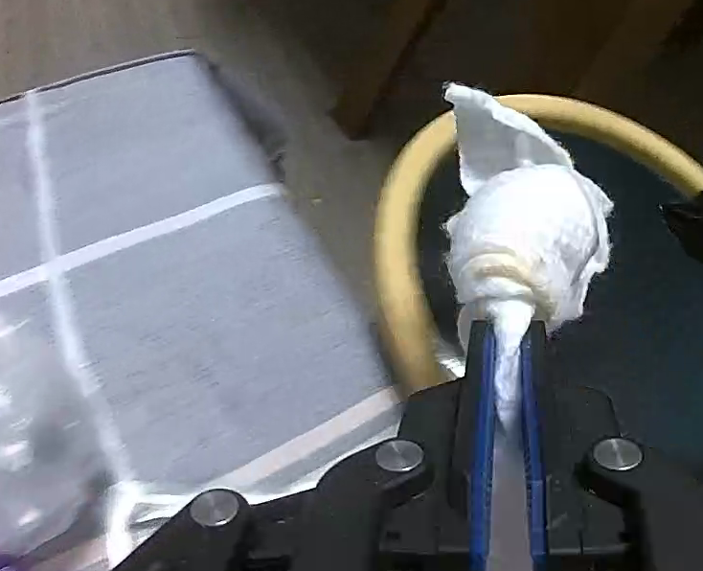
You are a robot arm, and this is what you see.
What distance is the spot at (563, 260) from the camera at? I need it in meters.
0.125 meters
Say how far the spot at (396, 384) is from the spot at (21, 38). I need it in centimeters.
65.9 centimeters
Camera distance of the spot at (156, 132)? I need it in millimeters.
296 millimeters
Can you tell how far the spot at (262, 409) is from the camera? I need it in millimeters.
239 millimeters
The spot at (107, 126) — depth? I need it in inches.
11.4 inches
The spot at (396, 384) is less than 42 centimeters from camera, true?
yes
